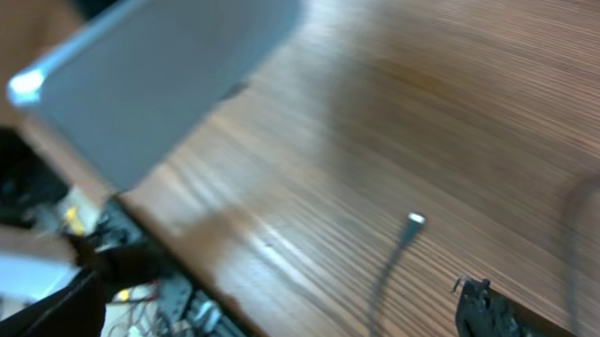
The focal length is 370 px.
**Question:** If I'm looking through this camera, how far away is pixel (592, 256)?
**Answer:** approximately 0.302 metres

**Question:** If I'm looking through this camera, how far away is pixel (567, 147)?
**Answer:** approximately 0.308 metres

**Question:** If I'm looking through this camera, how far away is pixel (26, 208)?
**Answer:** approximately 2.281 metres

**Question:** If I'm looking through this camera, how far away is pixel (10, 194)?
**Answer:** approximately 2.044 metres

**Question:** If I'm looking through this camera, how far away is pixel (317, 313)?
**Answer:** approximately 0.427 metres

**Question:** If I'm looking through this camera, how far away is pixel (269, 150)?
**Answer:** approximately 0.458 metres

